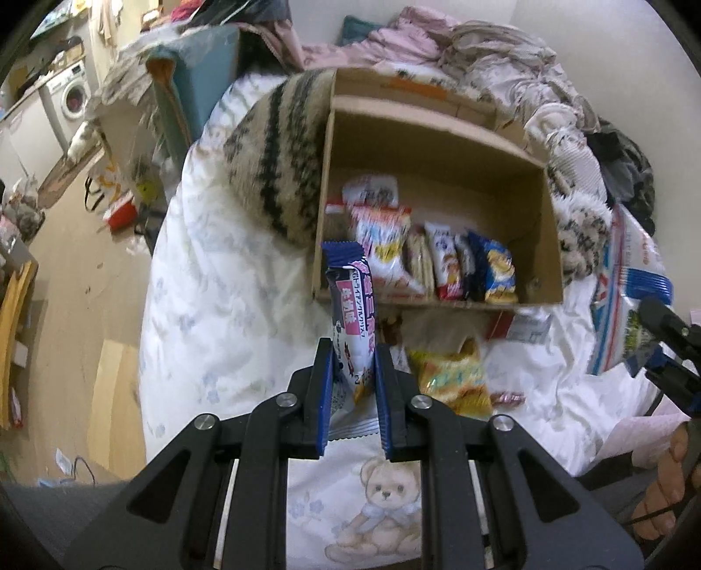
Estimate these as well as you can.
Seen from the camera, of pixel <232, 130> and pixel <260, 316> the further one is pixel <232, 130>.
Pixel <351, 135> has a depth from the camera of two hundred sixty-five millimetres.
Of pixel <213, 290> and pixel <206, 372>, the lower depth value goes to pixel <206, 372>.
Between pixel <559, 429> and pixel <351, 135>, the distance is four hundred forty-eight millimetres.
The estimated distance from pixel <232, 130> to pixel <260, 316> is three hundred ninety-nine millimetres.
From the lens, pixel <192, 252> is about two hundred ninety-seven millimetres away.
